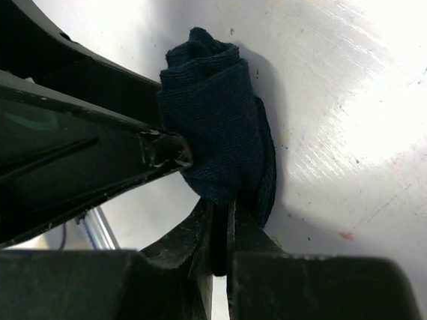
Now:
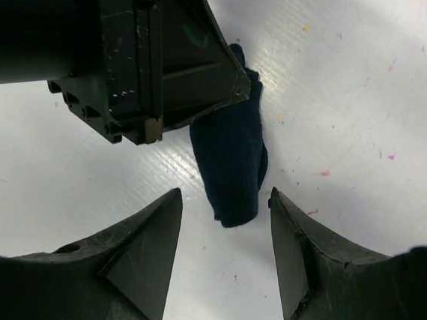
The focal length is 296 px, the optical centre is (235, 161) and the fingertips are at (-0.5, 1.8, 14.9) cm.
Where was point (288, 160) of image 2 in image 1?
[295, 203]
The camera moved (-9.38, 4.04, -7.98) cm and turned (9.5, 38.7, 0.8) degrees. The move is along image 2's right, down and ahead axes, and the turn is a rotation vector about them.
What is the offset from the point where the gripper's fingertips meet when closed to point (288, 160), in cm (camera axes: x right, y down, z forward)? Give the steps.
Same point in image 1: (295, 203)
Lens distortion: small
Corrected for the turn = (295, 203) rotated by (-9.5, -38.7, -0.8) degrees = (81, 265)
Disparity in x = 81 - 288 = -207 px
Pixels from centre = 81 - 235 = -154 px
Depth = (focal length * move right - pixels from centre * move ahead) / disparity = (296 * (-9.38) - (-154) * (-7.98)) / (-207) = (-2776.48 - 1228.92) / (-207) = -4005.4 / (-207) = 19.3 cm
Right of the camera = (x - centre x) * depth / focal length = (288 - 235) * 19.3 / 296 = 3.5 cm
Down from the camera = (y - centre y) * depth / focal length = (160 - 161) * 19.3 / 296 = -0.1 cm
From the fingertips = (right, down, depth) - fingertips = (3.5, -0.1, 19.3) - (-0.5, 1.8, 14.9) = (4.0, -1.9, 4.4) cm
If I closed now, would that point be between the fingertips? no
